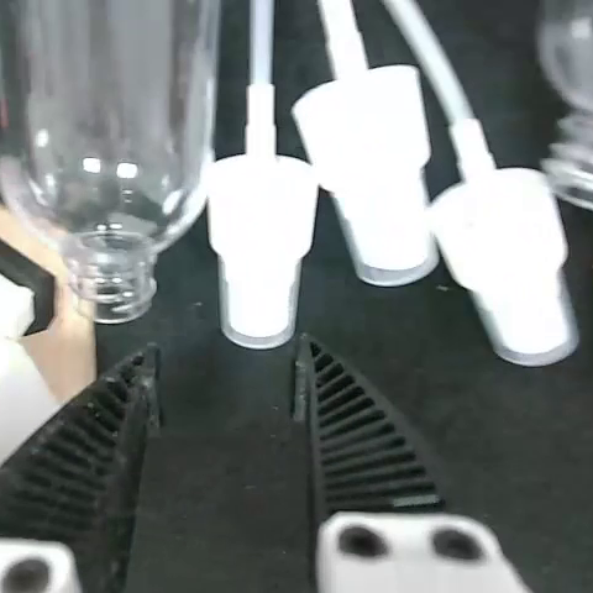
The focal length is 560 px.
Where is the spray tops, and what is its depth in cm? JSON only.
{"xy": [260, 247], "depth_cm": 12.7}
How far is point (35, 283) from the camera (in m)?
0.150
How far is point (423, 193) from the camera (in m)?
0.130
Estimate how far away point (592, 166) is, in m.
0.102
